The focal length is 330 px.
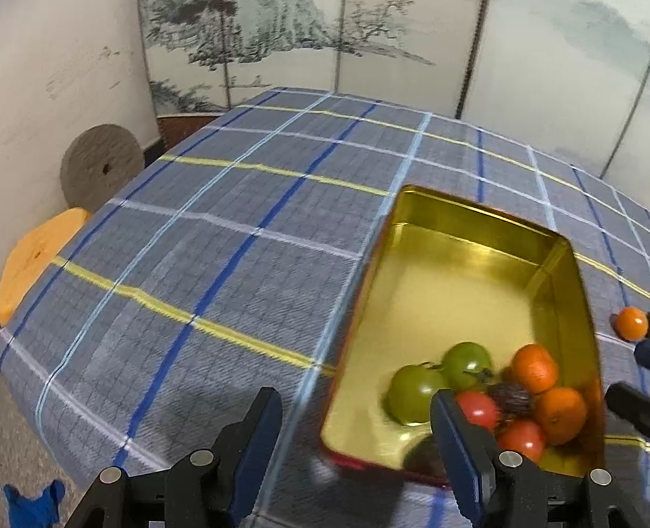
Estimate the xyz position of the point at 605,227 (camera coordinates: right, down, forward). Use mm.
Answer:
(418, -74, 356)

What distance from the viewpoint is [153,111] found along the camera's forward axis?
1452 millimetres

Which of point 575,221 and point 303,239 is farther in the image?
point 575,221

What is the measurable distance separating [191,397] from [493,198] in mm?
391

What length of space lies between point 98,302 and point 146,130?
1638 mm

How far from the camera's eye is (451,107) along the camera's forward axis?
0.828 m

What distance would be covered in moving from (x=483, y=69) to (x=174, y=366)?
954 millimetres

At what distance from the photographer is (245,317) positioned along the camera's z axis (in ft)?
0.787

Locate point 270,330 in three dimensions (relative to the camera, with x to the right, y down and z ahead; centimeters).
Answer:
(-4.0, 4.8, 23.2)

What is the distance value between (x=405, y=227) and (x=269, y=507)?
10.33 inches

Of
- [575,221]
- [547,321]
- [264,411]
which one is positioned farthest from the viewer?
[575,221]

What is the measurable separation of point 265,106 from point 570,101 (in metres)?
0.801

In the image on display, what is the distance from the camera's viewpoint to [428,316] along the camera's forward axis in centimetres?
24.0

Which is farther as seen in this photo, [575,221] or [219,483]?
[575,221]

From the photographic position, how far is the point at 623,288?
27.2 centimetres

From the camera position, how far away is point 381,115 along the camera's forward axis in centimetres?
53.7

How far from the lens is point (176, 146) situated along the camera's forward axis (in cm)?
45.4

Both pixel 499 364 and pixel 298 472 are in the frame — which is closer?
pixel 298 472

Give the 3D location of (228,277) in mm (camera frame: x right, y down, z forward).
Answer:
(-82, 10, 268)

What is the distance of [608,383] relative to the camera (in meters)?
0.190

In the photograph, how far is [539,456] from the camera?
142 millimetres

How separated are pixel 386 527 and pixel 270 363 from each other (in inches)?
5.20

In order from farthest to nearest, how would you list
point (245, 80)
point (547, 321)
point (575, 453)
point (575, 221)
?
point (245, 80) → point (575, 221) → point (547, 321) → point (575, 453)
